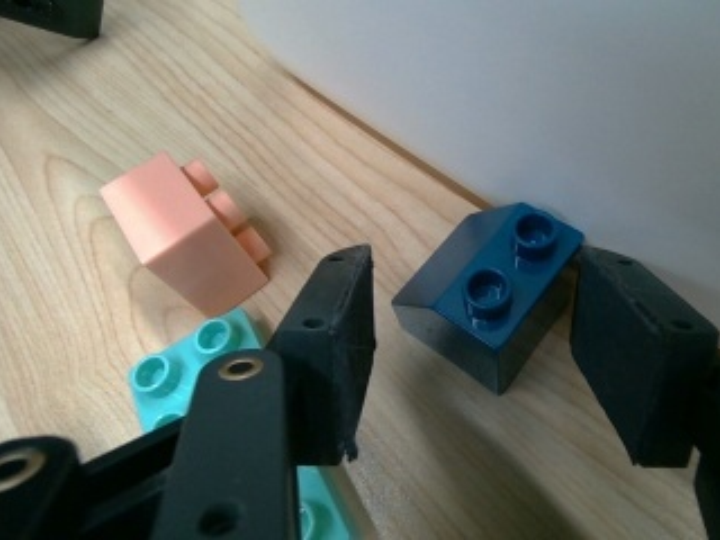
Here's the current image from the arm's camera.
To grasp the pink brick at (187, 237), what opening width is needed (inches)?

Roughly 1 inch.

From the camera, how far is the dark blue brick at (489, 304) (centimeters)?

Roughly 9 centimeters from the viewpoint.

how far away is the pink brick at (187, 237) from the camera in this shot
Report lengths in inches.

That's 4 inches.

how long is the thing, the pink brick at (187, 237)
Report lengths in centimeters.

4 centimeters, roughly.

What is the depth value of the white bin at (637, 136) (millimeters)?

The camera is 76 millimeters from the white bin at (637, 136).

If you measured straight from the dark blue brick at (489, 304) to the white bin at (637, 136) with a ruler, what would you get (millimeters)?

About 39 millimeters.

